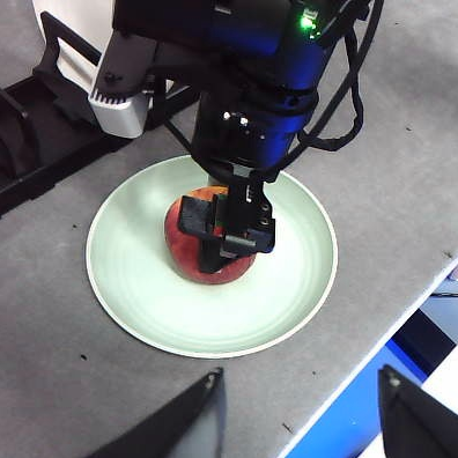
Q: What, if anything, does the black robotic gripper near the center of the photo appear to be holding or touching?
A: It appears to be touching a reddish, apple-like fruit.
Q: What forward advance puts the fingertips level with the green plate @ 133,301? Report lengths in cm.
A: 26.1
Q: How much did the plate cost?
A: The photo cannot show that.
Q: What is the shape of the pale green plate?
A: The plate is round.
